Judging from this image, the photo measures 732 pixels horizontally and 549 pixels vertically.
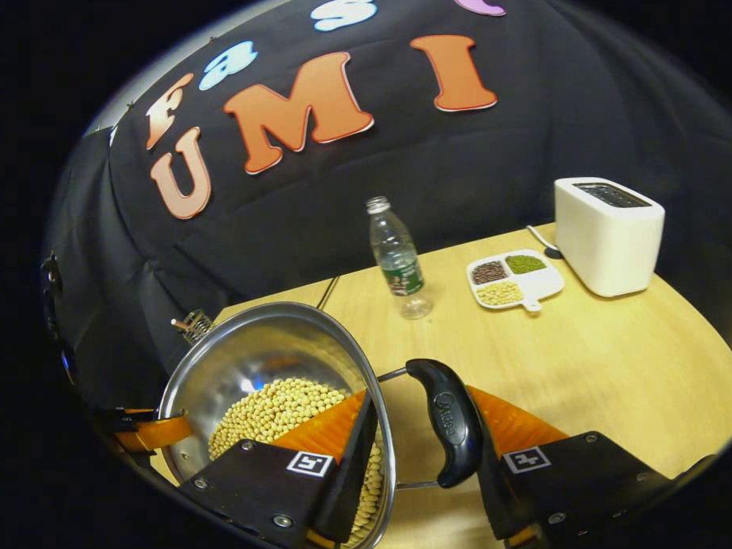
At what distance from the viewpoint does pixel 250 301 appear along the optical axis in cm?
72.9

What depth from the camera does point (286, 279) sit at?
0.76 metres

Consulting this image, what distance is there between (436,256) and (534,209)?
0.31 m

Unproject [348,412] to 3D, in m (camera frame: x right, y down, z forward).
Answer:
(-0.012, 0.075, 0.107)

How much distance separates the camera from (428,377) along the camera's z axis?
0.12 m

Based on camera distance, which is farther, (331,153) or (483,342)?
(331,153)

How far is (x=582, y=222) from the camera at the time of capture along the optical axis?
261 mm

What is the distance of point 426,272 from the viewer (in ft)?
1.66

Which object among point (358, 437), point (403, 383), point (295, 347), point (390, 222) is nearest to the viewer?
point (358, 437)

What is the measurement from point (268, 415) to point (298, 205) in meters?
0.56

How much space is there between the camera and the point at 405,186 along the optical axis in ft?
1.86

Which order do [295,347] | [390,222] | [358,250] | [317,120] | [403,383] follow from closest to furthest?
1. [295,347]
2. [403,383]
3. [390,222]
4. [317,120]
5. [358,250]

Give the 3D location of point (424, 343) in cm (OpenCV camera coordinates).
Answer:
(8.1, 11.3, 35.0)

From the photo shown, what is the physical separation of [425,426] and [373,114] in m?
0.64

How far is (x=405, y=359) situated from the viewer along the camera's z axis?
336 mm

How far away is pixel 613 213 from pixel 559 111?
0.45 metres

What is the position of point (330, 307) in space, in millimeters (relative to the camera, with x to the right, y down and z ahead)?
(-75, 77, 532)

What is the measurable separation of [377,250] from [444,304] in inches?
6.10

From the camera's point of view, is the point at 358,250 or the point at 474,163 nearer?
the point at 474,163

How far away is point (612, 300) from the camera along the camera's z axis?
0.792 feet

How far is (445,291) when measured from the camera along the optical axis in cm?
43.3

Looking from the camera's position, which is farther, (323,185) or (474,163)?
(323,185)

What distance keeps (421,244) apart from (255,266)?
0.50 m
